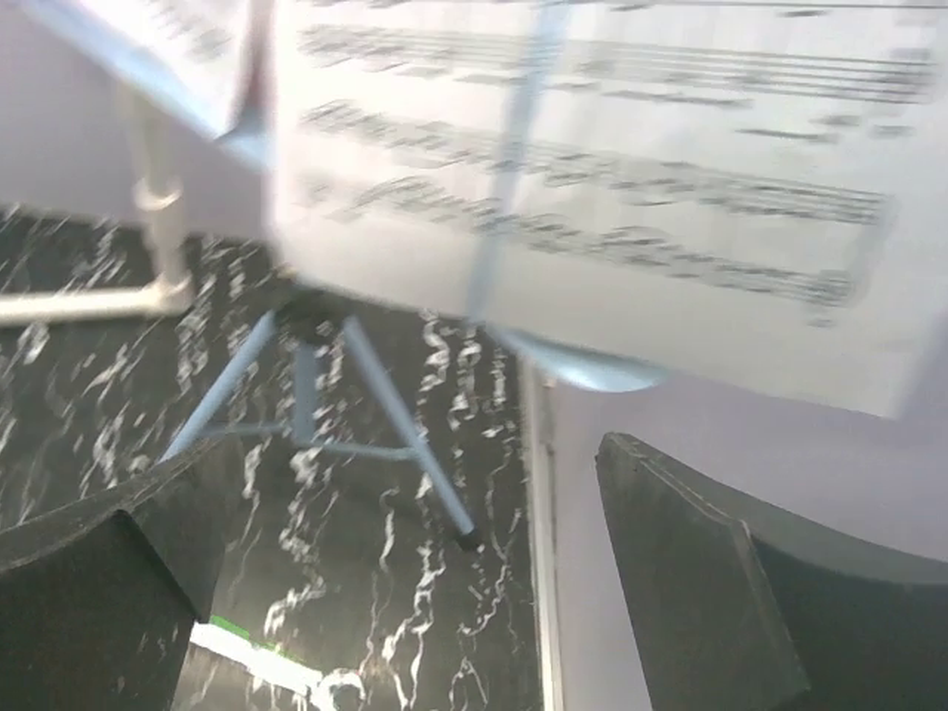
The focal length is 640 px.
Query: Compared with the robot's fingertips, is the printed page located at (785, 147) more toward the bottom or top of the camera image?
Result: top
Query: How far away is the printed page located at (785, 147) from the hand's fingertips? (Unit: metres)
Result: about 0.102 metres
